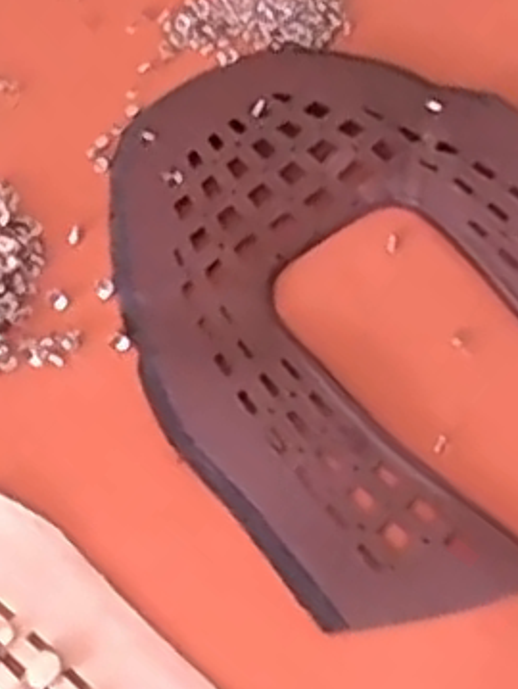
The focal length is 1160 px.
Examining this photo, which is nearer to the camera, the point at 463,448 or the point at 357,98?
the point at 463,448

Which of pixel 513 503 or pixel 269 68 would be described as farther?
pixel 269 68

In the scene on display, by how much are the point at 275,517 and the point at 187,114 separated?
0.592ft

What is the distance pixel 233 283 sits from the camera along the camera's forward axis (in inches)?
17.52

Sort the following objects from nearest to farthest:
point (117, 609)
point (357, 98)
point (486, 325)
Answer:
point (117, 609), point (486, 325), point (357, 98)

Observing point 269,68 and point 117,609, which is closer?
point 117,609

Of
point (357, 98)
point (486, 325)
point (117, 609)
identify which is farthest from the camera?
point (357, 98)

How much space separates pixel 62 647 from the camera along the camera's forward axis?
1.239 ft

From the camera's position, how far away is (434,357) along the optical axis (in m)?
0.426

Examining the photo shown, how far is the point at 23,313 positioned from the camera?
17.60 inches

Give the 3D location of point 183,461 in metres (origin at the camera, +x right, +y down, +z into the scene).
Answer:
(-0.027, 0.041, 0.409)

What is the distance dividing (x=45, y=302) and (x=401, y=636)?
18.6 cm

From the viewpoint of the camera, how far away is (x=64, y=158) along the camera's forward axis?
1.590ft

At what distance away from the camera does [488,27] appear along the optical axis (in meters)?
0.522

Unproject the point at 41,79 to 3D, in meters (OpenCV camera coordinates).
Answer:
(-0.095, -0.115, 0.512)

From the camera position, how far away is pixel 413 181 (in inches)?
18.09

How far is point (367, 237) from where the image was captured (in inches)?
17.88

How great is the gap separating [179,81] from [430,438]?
19.8 cm

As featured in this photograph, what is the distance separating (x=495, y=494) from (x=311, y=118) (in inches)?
6.74

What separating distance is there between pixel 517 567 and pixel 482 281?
11.2 cm

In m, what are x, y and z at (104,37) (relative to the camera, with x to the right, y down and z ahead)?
(-0.068, -0.134, 0.519)

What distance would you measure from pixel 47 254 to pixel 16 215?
0.069 feet

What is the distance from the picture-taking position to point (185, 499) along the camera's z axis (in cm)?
40.3
